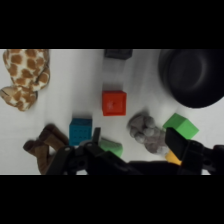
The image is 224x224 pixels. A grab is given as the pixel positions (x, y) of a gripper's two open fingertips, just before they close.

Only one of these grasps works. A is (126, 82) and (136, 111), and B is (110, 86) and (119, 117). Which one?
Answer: B

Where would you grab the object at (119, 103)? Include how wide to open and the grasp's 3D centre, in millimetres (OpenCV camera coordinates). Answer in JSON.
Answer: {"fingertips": [[98, 102], [127, 102]], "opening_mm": 77, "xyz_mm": [2, -29, 314]}

